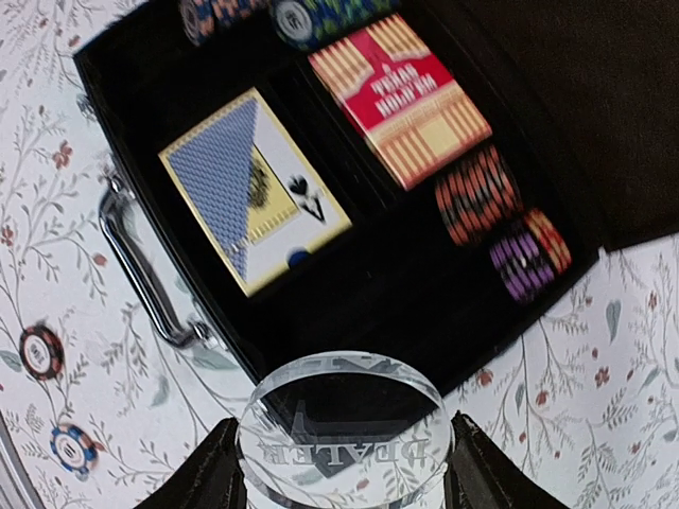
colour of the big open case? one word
Black
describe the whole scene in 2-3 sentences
An open black poker case with a metal handle lies on a white floral cloth, holding two decks of cards and some poker chips. Two loose chips lie on the cloth to the left. At the bottom, black ridged gripper fingers hold a clear disc marked DEALER.
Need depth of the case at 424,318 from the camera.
around 19 cm
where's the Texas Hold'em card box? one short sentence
It is in the open case, next to another deck of cards.
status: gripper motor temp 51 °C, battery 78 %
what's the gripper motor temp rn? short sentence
The gripper motor temperature is 51 °C.
